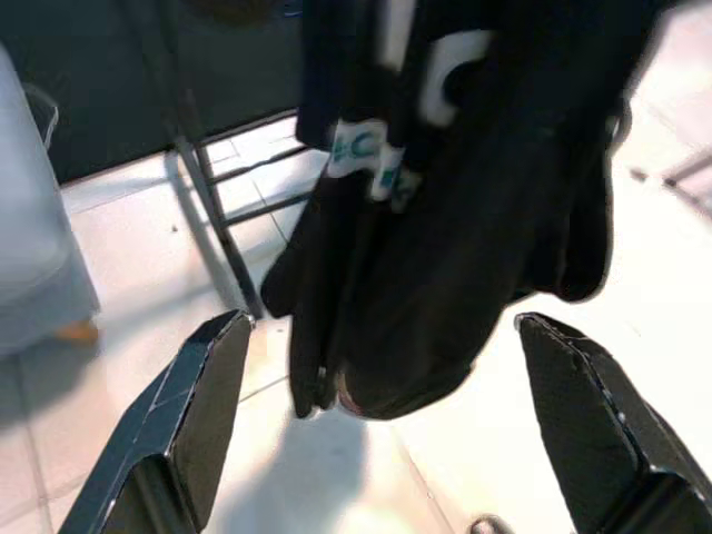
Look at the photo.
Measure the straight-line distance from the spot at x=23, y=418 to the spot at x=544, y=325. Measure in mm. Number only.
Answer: 940
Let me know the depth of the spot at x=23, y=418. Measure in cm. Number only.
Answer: 76.6
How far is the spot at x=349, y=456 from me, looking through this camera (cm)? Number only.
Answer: 75.9
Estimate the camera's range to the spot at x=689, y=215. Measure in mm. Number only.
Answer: 1128
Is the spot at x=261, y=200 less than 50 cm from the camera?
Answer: no
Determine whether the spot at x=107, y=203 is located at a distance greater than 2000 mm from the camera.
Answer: no
